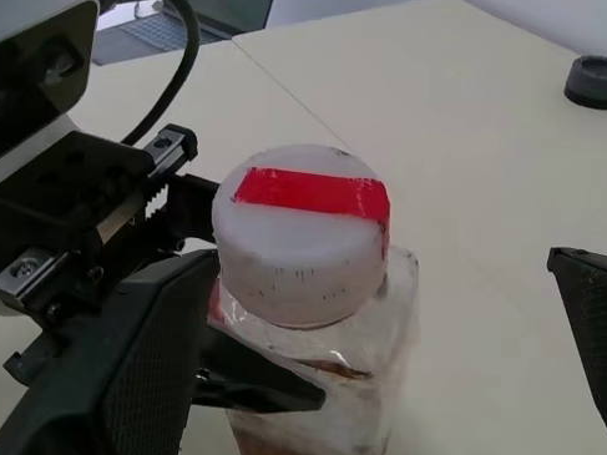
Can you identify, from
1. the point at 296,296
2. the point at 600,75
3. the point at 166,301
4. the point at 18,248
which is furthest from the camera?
the point at 600,75

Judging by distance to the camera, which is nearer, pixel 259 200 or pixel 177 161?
pixel 259 200

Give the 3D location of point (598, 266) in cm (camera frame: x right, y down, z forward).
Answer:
(5.2, 0.7, 8.3)

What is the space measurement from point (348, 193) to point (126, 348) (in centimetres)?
5.7

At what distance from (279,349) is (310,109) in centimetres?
41.8

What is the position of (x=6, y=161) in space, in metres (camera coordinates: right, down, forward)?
(-0.085, -0.019, 0.146)

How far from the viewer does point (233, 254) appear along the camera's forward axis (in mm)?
103

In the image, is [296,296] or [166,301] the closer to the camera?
[166,301]

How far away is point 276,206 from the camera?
0.346 feet

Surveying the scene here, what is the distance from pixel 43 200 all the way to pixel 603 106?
54.2cm

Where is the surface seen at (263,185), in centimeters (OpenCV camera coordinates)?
(-0.9, -0.9, 10.9)

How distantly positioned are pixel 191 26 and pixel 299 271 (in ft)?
0.396

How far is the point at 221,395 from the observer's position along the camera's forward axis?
131 mm

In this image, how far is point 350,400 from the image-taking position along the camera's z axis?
132 millimetres

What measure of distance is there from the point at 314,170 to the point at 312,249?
0.022m

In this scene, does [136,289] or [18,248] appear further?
[18,248]

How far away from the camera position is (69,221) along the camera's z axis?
0.138 meters

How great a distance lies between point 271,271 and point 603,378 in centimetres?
6.2

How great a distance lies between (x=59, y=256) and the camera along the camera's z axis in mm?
138

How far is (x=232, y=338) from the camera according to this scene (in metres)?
0.128

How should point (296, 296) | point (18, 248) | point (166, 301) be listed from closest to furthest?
point (166, 301)
point (296, 296)
point (18, 248)

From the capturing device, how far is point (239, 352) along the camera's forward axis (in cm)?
12.8

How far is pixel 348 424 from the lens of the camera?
0.464 ft
